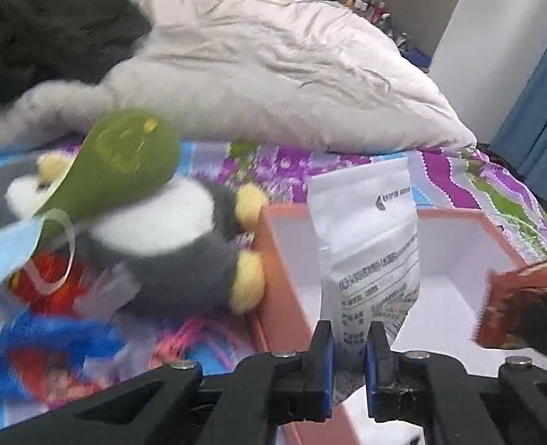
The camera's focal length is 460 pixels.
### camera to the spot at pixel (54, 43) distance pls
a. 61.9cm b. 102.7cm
a

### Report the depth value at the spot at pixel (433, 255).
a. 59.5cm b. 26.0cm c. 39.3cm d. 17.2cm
a

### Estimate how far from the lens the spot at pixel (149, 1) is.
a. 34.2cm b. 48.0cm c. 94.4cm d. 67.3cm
c

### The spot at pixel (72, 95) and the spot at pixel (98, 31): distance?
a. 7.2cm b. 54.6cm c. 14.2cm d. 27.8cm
d

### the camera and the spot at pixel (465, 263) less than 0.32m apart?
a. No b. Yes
a

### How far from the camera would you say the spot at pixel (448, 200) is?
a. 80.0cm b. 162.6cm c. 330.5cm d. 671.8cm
a

